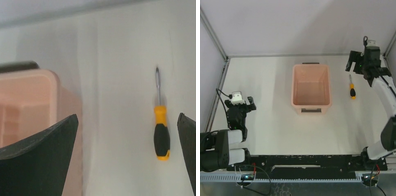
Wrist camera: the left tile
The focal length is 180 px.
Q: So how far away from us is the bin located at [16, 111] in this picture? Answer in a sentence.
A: The depth at the bin located at [16, 111] is 46.1 cm.
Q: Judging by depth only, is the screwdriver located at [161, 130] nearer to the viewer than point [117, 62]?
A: yep
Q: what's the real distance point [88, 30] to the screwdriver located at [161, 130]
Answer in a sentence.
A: Measured in 3D, the distance from point [88, 30] to the screwdriver located at [161, 130] is 29.6 cm.
